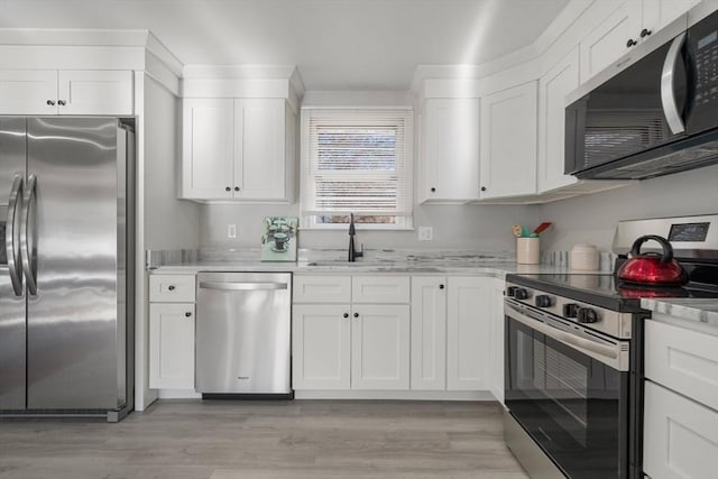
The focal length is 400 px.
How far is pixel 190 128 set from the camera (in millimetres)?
3031

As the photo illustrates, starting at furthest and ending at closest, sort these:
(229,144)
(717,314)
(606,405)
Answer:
(229,144)
(606,405)
(717,314)

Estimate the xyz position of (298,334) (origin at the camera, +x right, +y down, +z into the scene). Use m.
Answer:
(-0.40, 0.64, 2.71)

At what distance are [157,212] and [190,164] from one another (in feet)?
1.57

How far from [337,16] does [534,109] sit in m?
1.37

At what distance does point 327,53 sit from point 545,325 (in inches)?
86.2

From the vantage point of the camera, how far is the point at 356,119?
3406 millimetres

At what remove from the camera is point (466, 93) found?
116 inches

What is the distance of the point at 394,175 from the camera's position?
11.2 ft

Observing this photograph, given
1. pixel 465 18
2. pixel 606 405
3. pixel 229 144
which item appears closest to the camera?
pixel 606 405

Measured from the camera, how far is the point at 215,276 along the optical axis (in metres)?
2.70

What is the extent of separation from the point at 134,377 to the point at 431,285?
2.02m

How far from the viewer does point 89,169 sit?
95.3 inches

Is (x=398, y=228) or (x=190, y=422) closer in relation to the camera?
(x=190, y=422)

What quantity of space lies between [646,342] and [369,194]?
2467 mm

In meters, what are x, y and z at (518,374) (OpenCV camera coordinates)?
(0.78, 0.65, 1.96)

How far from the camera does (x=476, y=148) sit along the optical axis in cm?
295

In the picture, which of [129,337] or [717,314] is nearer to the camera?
[717,314]

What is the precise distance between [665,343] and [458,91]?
7.51 feet

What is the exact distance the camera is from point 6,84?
254cm

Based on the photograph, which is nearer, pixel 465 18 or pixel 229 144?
pixel 465 18

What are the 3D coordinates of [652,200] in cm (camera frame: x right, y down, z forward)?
(151, -20, 208)

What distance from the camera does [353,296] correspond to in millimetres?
2719
